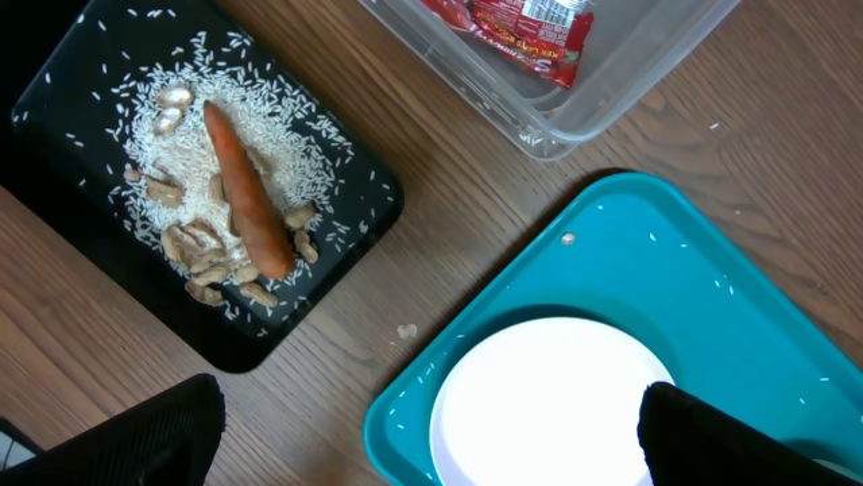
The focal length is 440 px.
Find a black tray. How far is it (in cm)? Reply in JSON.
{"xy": [46, 166], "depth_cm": 31.7}
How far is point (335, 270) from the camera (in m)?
0.326
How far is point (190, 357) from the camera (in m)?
0.346
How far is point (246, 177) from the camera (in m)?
0.300
